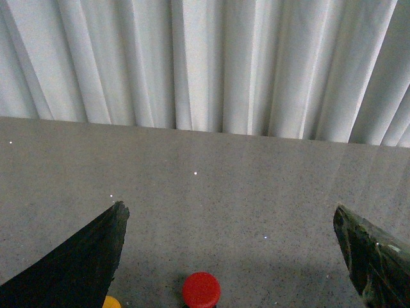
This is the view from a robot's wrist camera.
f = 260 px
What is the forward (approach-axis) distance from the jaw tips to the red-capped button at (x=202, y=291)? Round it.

Something like 3 in.

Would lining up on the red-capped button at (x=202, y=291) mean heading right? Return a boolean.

false

